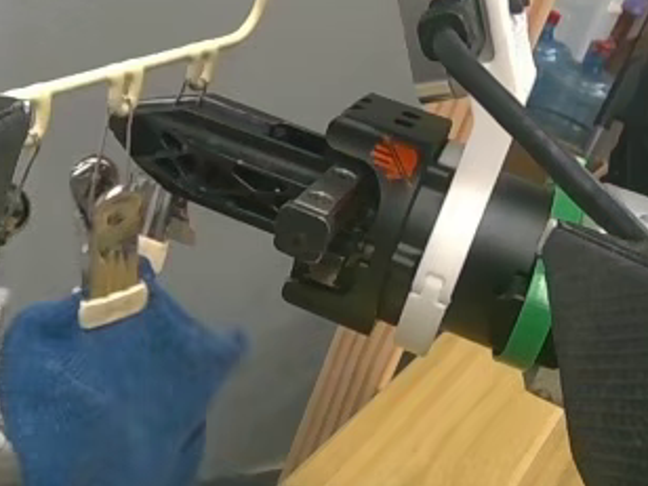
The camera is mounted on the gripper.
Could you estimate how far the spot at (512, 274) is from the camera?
22 cm.

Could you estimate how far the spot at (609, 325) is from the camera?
10 cm.

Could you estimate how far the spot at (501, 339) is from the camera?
23 cm.

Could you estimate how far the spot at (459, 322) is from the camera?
24 cm.

